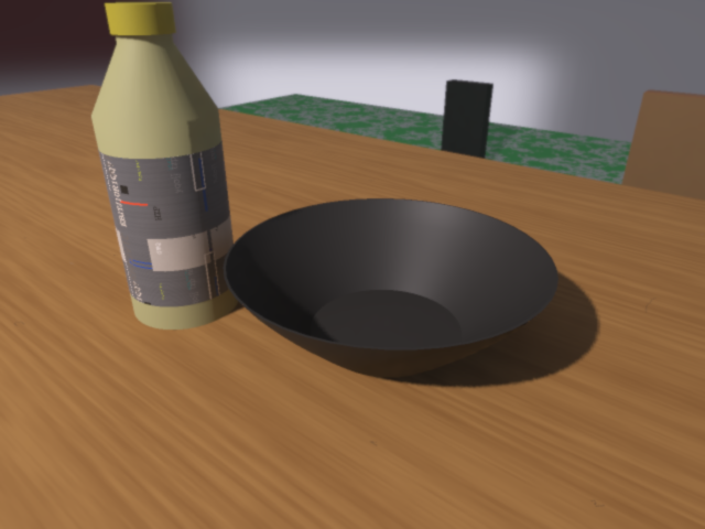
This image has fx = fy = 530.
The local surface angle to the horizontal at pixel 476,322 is 45 deg.
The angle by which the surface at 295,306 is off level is 45 deg.
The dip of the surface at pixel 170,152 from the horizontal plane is 89 deg.
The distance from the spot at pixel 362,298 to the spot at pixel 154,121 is 14.9 centimetres.
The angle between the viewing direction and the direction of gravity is 63 deg.
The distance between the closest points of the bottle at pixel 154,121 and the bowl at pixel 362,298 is 1.1 centimetres.
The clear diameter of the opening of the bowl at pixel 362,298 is 16.2 centimetres.
